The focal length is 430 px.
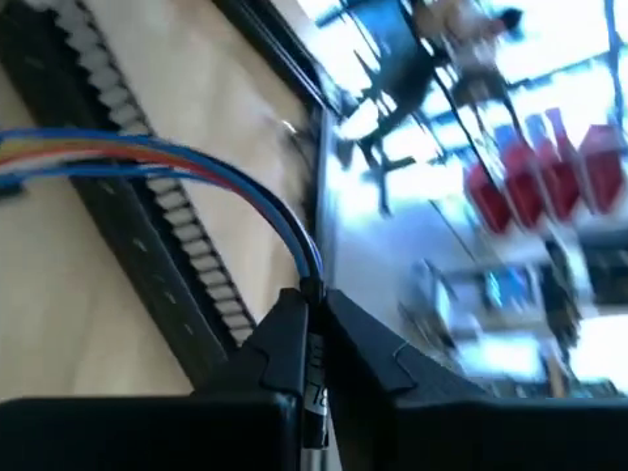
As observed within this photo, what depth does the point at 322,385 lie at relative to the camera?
0.308ft

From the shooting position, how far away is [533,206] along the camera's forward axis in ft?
11.346

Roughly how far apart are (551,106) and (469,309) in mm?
1651

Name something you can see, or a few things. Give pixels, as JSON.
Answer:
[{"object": "cables", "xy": [117, 155]}]

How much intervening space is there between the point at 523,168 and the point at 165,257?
3.520 meters

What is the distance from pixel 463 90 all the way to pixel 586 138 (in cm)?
155.4

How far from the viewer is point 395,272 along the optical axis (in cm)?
285.4

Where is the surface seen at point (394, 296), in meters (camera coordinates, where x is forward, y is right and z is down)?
(2.757, 0.502, 0.385)

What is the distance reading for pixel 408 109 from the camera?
2.758m

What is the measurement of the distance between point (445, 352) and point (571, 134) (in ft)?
6.268

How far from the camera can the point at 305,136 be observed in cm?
56.1

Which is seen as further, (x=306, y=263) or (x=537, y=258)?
(x=537, y=258)

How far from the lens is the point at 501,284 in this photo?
3159 mm

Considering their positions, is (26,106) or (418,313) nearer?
(26,106)

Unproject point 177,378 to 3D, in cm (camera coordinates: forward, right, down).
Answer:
(31.1, -10.3, 10.8)

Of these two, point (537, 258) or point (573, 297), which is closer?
point (573, 297)

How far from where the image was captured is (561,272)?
2810 mm

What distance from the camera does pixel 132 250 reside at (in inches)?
11.28
